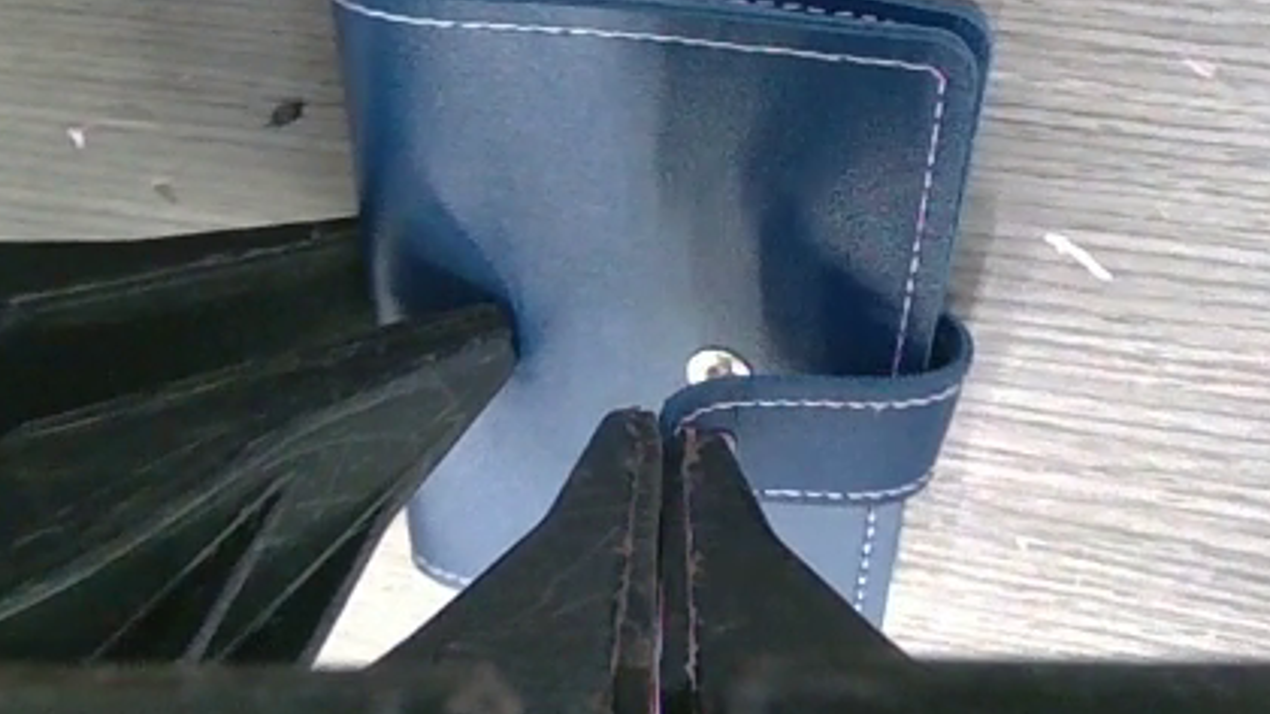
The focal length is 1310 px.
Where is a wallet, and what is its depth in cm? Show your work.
Position in the image: (660, 131)
Endpoints: (371, 249), (944, 297)
Size in pixels = √((944 - 371)² + (297 - 249)²) = 575 px
True size ≈ 7.3 cm
Depth = focal length · true size / size in pixels = 1310 · 7.3 / 575 = 16.6 cm
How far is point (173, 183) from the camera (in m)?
0.195
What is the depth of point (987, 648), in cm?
21.0
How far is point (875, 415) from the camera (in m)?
0.154
